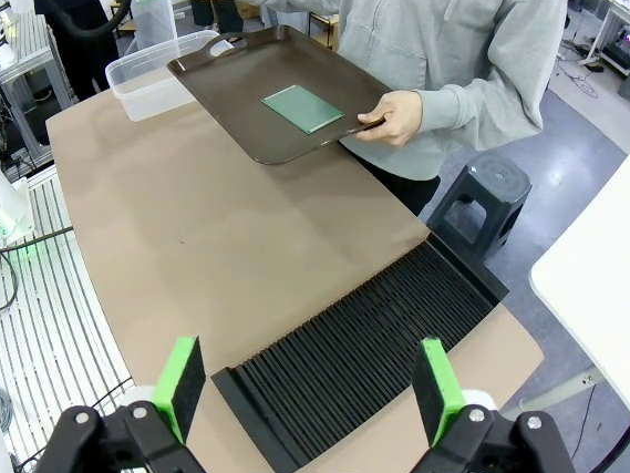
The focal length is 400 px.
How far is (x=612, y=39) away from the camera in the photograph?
3.12 m

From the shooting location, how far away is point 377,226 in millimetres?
758

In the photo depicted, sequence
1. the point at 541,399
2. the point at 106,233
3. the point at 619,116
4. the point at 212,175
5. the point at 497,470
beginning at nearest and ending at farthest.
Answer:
the point at 497,470 < the point at 106,233 < the point at 212,175 < the point at 541,399 < the point at 619,116

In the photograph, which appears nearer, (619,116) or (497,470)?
(497,470)

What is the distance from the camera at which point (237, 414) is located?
503 mm

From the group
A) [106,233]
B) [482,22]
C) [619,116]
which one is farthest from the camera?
[619,116]

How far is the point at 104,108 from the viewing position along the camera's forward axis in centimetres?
93.6

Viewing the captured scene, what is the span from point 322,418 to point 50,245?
2.543ft

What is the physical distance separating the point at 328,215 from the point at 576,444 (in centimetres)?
146.1

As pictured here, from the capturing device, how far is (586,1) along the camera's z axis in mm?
3581

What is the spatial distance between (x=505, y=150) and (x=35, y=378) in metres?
2.50

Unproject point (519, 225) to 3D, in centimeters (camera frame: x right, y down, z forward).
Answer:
(106.9, -5.7, 188.8)

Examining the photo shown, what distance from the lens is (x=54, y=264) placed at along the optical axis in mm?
811

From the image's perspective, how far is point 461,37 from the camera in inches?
23.78

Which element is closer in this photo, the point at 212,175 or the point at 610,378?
the point at 610,378

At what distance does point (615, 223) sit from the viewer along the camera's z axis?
0.79m

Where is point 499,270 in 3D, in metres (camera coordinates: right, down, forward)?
(0.869, 0.161, 1.727)

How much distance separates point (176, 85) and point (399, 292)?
689 millimetres

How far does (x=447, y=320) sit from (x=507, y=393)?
167 mm

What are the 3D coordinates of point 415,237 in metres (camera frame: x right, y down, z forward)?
(0.193, 0.002, 0.747)

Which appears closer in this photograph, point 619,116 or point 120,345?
point 120,345

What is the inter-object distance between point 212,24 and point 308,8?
2.29 meters

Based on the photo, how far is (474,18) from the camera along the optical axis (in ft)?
1.85
